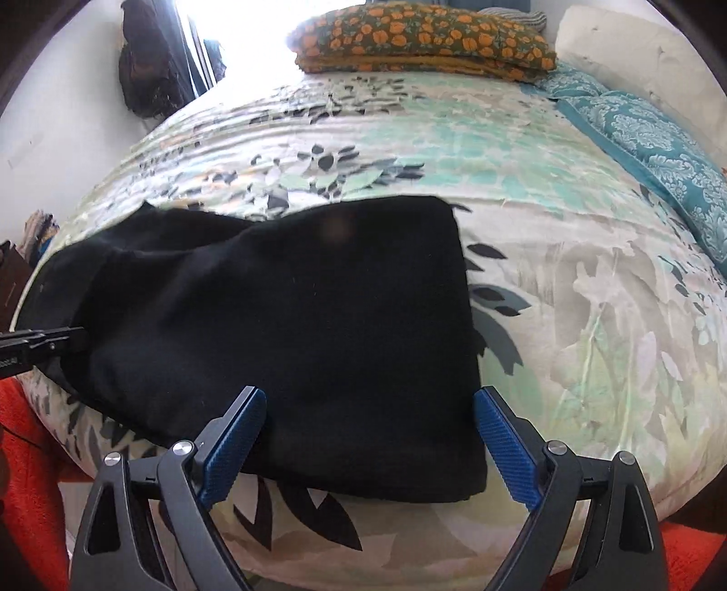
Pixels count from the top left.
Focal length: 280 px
### Tell me how far into the scene the bed at (567, 282) sits, measured from the camera.
17.8 cm.

